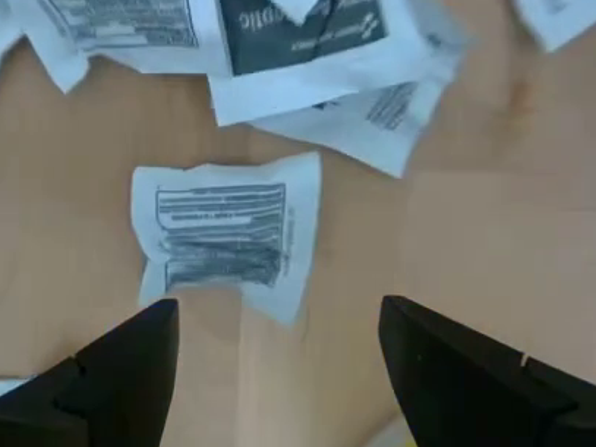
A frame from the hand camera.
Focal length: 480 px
farther from lens, the surface at [210, 345] or the surface at [251, 123]	The surface at [210, 345]
depth at the surface at [123, 223]	126 mm
nearest pick (the surface at [387, 227], the surface at [586, 283])	The surface at [387, 227]
spatial distance the surface at [336, 145] to the surface at [299, 129]	11 mm
